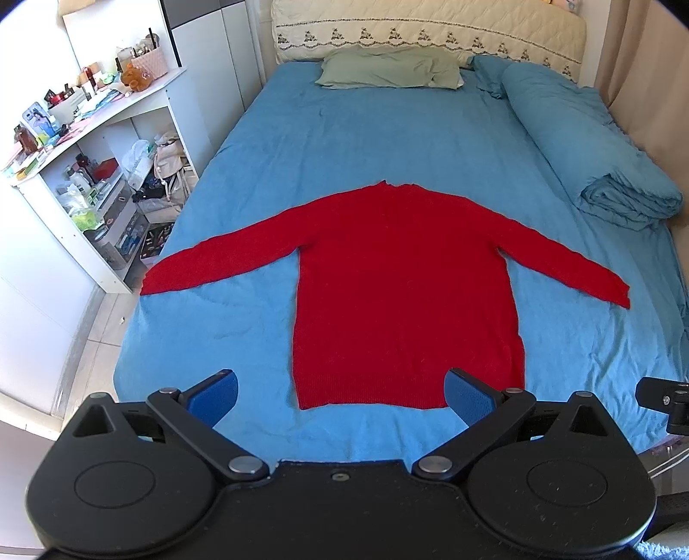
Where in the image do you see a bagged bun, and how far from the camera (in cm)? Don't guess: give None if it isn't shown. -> None
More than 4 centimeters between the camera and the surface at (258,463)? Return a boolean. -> True
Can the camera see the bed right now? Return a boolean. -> True
